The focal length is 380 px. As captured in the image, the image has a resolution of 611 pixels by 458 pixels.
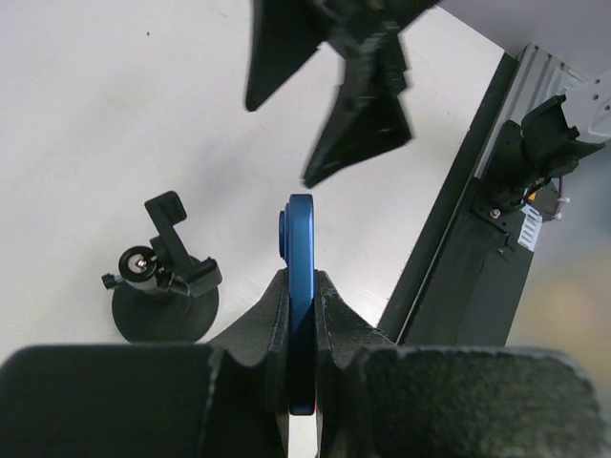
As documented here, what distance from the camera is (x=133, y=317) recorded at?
0.394m

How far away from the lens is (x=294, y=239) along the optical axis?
11.5 cm

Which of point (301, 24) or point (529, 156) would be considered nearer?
point (301, 24)

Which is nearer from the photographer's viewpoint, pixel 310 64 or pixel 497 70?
pixel 310 64

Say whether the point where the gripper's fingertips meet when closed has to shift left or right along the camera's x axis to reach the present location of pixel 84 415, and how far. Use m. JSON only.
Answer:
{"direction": "left", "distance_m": 0.017}

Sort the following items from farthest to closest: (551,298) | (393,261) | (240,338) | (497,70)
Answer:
(497,70) > (551,298) > (393,261) > (240,338)

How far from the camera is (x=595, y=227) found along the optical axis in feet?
1.968

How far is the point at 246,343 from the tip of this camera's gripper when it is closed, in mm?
73

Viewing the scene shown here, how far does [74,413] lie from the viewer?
0.030m

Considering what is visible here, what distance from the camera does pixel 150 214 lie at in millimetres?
267

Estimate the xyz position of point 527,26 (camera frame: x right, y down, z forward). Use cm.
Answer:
(40.0, -38.1, 67.6)

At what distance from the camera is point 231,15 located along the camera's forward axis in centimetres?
56.6

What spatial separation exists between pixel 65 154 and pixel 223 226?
209 mm

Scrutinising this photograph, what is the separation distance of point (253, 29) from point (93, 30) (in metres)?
0.384

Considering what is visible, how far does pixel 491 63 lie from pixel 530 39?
0.108 metres

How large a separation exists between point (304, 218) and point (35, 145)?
0.472 m

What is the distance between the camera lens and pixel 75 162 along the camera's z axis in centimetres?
44.6

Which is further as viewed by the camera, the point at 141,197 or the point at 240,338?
the point at 141,197

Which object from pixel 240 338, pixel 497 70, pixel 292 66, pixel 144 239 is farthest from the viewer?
pixel 497 70

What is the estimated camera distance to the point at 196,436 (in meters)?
0.033

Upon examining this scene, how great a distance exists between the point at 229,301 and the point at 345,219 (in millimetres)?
183

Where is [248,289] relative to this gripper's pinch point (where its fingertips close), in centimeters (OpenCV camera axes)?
(-6.9, 4.8, 29.6)

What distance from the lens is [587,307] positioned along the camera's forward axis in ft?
1.793

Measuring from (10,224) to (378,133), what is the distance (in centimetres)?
41.4

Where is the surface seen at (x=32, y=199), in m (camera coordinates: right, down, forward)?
(-0.314, -0.040, 0.423)

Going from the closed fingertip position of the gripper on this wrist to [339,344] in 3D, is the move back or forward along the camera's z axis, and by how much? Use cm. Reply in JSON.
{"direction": "back", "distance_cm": 7.3}

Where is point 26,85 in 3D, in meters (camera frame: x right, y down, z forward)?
(-0.354, -0.188, 0.465)
